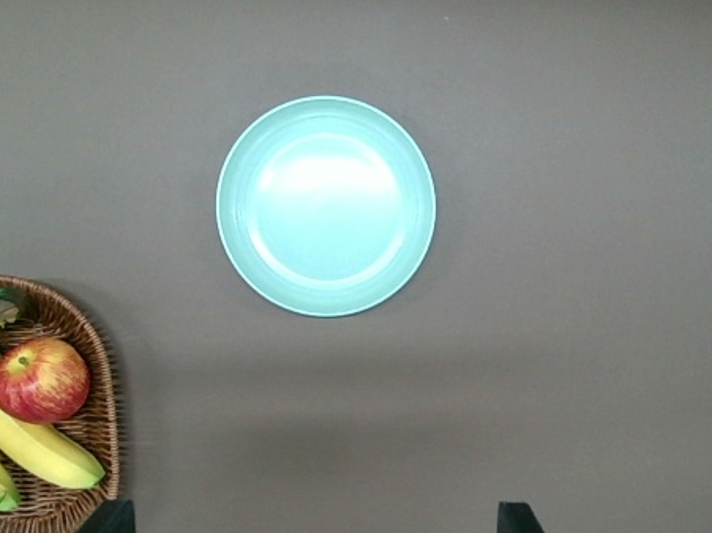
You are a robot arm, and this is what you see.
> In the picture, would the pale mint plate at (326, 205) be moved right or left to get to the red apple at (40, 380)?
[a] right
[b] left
[b]
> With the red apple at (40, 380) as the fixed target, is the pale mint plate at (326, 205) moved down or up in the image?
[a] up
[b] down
[b]
